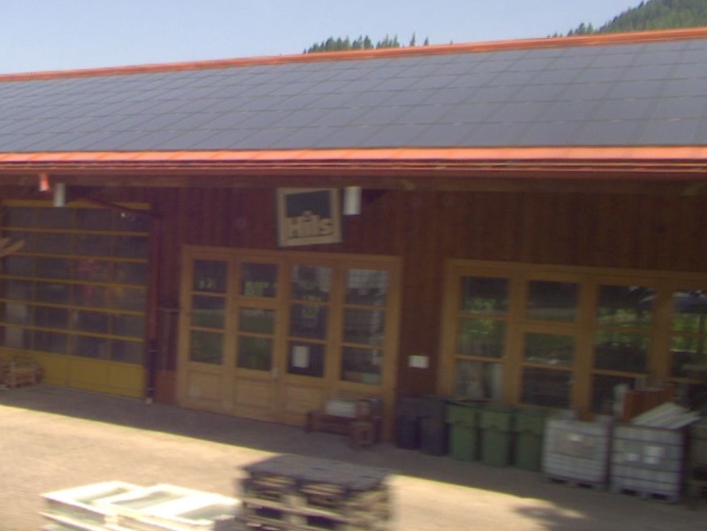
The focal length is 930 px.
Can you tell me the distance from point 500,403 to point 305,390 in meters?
3.99

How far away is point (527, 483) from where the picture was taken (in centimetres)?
1670

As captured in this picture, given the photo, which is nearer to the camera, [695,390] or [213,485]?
[213,485]

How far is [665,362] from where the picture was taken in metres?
17.4

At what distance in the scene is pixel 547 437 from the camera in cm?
1736

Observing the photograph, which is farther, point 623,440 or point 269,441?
point 269,441

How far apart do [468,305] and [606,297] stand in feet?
8.12

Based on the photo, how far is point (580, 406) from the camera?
1791 centimetres

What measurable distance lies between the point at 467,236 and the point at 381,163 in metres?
4.21

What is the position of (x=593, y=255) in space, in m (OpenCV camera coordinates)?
(4.18, -0.16, 17.91)

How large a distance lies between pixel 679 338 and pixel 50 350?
15.8 m

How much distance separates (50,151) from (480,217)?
27.8 ft

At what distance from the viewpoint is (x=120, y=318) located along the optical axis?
26.2m

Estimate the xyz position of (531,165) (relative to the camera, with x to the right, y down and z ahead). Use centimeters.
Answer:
(246, -136, 1417)

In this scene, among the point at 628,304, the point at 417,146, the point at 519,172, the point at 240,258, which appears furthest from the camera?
the point at 240,258

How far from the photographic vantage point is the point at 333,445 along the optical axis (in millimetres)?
18593

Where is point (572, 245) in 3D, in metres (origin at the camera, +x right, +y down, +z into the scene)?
(3.84, -0.32, 18.05)

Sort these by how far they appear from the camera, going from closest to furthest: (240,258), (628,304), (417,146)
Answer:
1. (417,146)
2. (628,304)
3. (240,258)

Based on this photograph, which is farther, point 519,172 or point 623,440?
point 623,440

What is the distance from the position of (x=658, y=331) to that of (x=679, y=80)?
4455 millimetres

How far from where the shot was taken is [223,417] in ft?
66.7

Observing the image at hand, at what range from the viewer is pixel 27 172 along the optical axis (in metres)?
17.3

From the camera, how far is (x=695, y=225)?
682 inches
